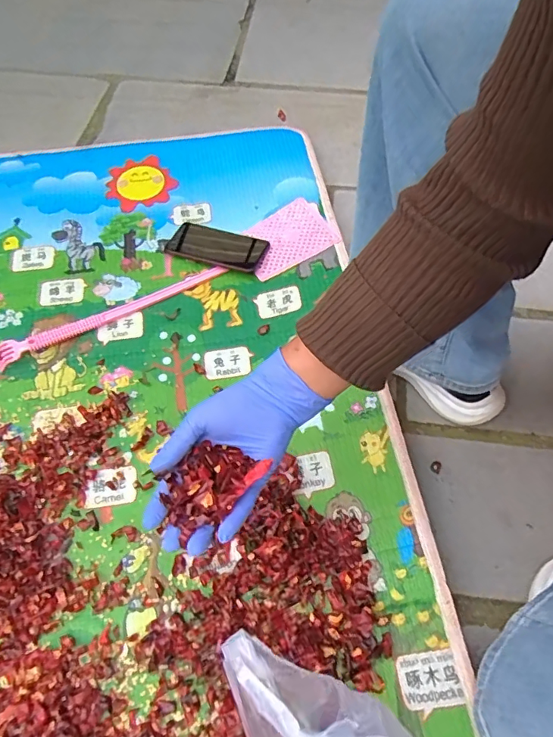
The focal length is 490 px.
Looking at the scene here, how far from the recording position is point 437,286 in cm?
35.9

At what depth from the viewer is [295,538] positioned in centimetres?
57.5

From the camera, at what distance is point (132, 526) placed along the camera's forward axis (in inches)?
23.51

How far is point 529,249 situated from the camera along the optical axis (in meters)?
0.351

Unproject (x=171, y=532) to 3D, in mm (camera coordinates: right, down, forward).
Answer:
(-86, 134, 401)

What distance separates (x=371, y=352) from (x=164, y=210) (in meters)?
0.635

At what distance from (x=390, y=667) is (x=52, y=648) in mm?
360

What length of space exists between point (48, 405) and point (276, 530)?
36.2 centimetres

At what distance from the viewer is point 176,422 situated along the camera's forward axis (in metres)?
0.669

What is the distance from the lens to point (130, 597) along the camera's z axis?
0.557 m

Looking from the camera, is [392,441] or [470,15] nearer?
[470,15]

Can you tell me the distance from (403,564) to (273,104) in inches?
39.45

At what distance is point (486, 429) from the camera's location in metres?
0.678

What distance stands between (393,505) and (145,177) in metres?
0.743

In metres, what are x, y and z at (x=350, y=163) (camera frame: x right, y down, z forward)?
(0.143, -0.398, 0.954)

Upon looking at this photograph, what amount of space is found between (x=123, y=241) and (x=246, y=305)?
0.261 meters

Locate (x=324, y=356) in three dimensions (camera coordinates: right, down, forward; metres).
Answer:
(0.038, -0.010, 0.391)

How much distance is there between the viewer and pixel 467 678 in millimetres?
482

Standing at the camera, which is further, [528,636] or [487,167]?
[528,636]

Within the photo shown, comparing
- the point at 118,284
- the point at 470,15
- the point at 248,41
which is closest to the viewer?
the point at 470,15

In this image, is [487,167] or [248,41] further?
[248,41]

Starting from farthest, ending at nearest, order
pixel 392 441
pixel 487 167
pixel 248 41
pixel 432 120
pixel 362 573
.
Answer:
pixel 248 41, pixel 392 441, pixel 362 573, pixel 432 120, pixel 487 167

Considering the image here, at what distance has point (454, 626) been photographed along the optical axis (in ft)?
1.668
